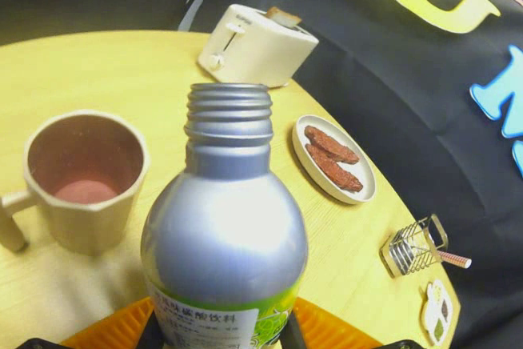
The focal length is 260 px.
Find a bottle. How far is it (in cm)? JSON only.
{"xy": [225, 242], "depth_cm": 7.5}
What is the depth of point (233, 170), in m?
0.08
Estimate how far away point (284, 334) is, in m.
0.11
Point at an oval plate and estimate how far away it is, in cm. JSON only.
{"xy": [360, 168], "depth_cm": 47.7}
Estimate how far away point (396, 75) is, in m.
0.50
